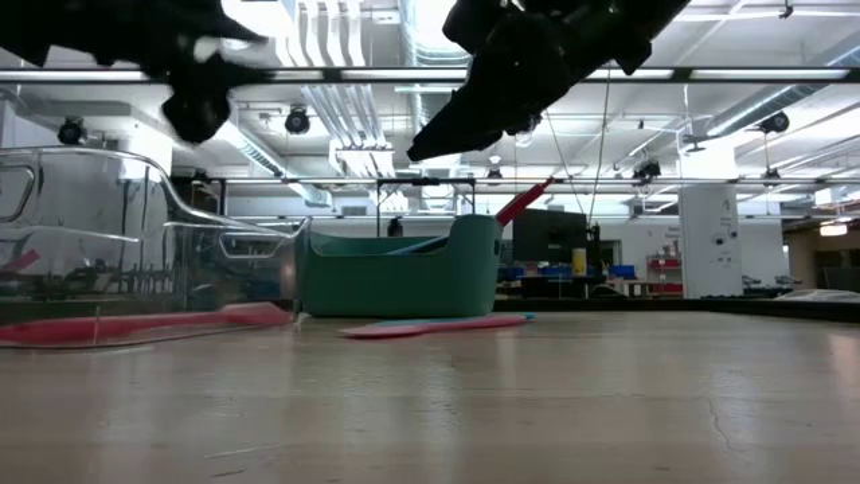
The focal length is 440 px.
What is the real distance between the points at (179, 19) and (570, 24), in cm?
29.6
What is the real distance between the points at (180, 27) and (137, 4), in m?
0.04
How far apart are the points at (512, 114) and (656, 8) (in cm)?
16.9
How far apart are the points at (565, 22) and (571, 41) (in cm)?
1.8
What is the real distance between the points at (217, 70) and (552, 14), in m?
0.29
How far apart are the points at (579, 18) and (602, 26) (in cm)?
1.9
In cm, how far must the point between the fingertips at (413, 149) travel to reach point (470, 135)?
5.6
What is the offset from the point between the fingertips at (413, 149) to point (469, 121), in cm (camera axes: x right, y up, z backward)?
4.3, 1.3, 3.5
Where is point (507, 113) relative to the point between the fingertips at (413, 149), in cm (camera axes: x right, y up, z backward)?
6.9, 1.7, 4.2
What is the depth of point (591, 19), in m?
0.35
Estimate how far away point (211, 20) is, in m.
0.33
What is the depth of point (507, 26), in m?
0.27
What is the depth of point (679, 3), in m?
0.35
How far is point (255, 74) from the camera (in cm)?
36.4
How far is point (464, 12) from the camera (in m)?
0.34
